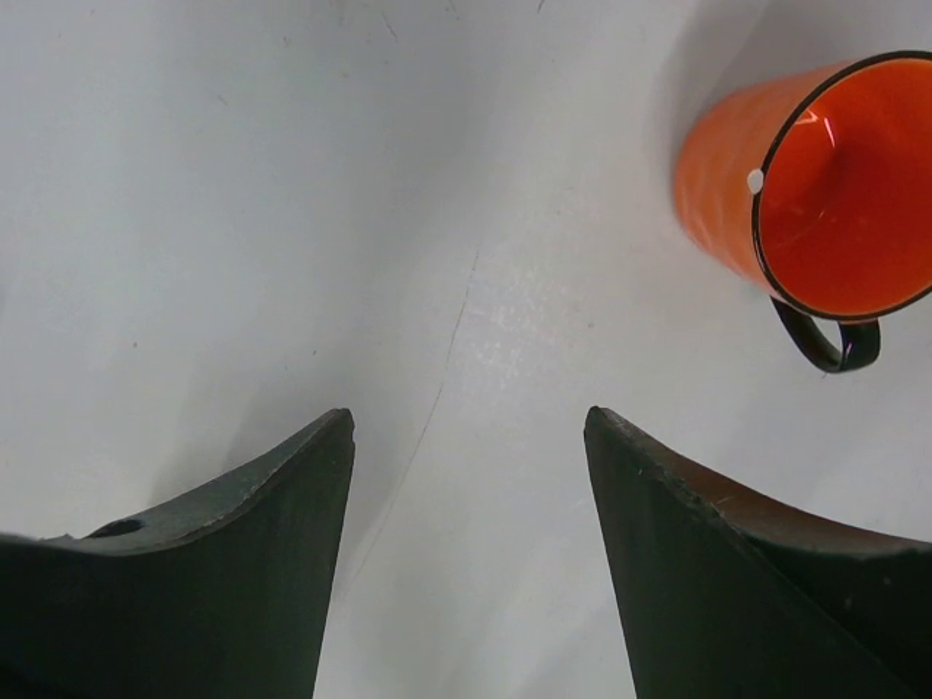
Question: Distance from the jaw tips to the orange mug at x=728, y=175 along the approach axis, in centimetres? Just the number.
Answer: 10.1

Question: left or right to line up w/ the orange mug at x=728, y=175?
Answer: right

